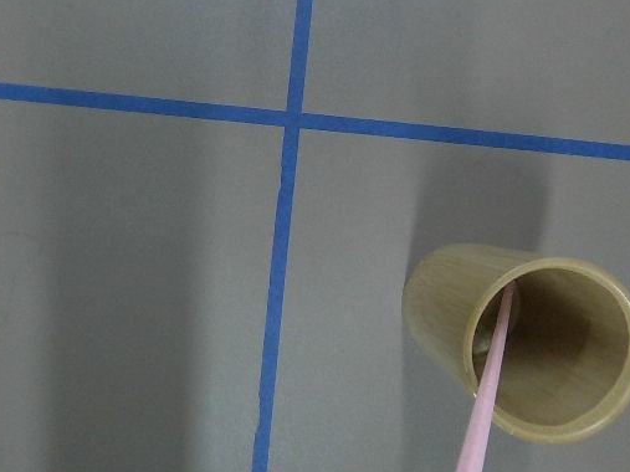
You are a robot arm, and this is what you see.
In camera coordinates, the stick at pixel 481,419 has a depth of 22.7 cm.
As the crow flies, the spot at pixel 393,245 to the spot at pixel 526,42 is 15.6 cm.
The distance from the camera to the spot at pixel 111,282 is 36.6 cm.
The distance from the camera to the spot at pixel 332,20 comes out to 36.3 cm.
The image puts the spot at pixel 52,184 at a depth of 36.0 cm.
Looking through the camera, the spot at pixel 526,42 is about 37.0 cm away.
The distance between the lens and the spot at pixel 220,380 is 37.3 cm.
